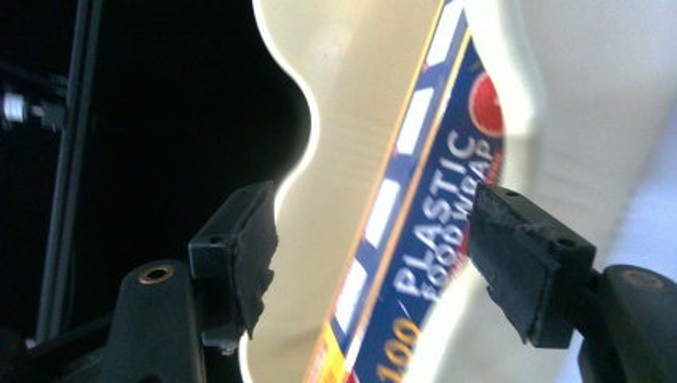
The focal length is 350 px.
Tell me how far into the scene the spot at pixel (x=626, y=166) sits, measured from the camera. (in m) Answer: about 0.191 metres
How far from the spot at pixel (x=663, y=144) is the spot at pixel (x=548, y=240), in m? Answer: about 0.191 metres
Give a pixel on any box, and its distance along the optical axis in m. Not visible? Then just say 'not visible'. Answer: (x=431, y=240), 0.167 metres
